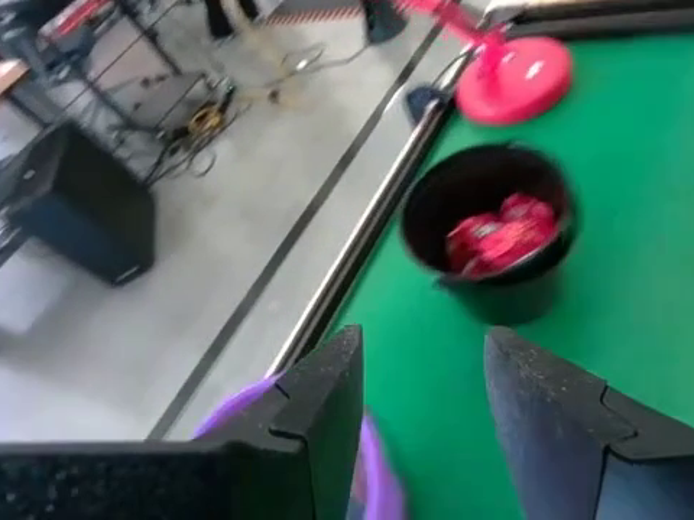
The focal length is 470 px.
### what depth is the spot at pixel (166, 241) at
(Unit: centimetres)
247.5 cm

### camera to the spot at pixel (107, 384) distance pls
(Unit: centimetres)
204.0 cm

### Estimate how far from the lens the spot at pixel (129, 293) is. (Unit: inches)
92.8 in

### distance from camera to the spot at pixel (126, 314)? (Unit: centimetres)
227.2 cm

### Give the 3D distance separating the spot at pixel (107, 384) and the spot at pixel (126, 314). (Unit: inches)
14.2 in

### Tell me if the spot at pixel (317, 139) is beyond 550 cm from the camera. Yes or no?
no

